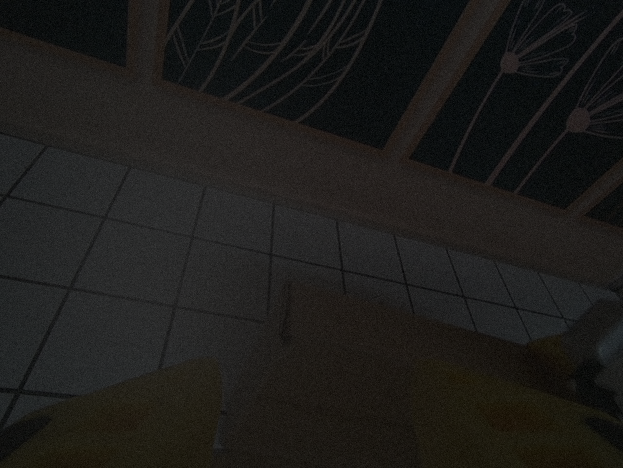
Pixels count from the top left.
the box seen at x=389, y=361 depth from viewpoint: 10.0 inches
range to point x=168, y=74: 18.4 inches
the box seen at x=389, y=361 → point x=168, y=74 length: 16.4 inches
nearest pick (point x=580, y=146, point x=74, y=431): point x=74, y=431
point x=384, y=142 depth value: 21.4 inches
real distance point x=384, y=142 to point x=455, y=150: 4.2 inches
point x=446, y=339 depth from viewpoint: 11.3 inches
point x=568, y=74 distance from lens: 19.0 inches
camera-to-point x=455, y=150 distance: 22.0 inches
